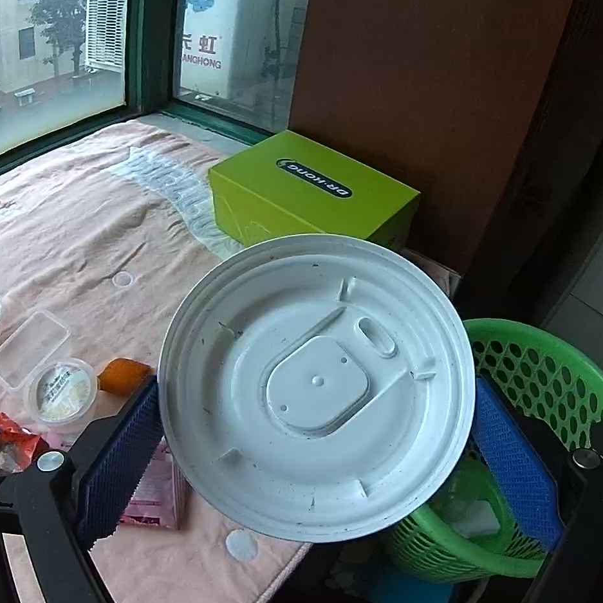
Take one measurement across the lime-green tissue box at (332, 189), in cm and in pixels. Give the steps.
True size ≈ 24.1 cm
Edge pixels: (211, 187), (418, 192)
Apparent size = √((418 - 211)² + (192 - 187)²) = 207 px
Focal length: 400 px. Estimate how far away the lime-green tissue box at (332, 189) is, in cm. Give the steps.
Distance = focal length × true size / apparent size = 400 × 24.1 / 207 = 46.6 cm
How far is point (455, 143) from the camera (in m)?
0.415
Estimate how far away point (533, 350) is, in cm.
38.3
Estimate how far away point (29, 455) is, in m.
0.211
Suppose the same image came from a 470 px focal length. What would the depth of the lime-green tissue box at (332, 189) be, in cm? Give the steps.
Distance = focal length × true size / apparent size = 470 × 24.1 / 207 = 54.7 cm
